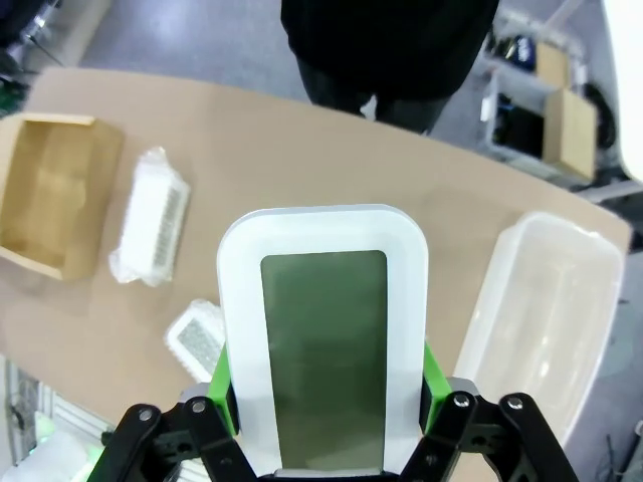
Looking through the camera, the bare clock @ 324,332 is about 10.9 centimeters away.
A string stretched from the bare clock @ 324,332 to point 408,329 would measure 2.6 centimeters.
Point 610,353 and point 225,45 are 199.0 centimeters apart.
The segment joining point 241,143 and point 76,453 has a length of 78.1 centimeters.
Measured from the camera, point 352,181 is 51.5 centimeters away.
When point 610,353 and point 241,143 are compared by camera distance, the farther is point 610,353.
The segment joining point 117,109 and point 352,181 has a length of 41.3 centimeters.
